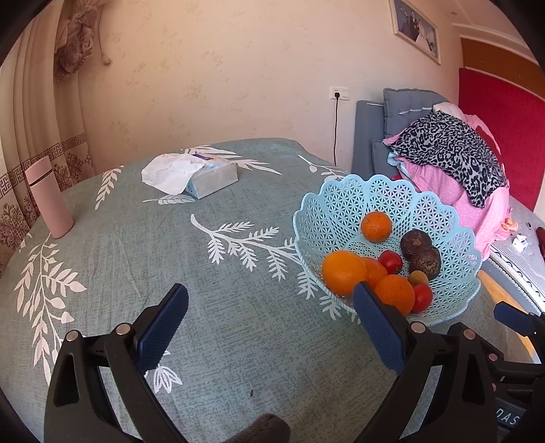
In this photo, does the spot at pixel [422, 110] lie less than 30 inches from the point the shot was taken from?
No.
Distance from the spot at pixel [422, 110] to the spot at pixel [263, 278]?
73 inches.
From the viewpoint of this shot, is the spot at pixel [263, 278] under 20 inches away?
Yes.
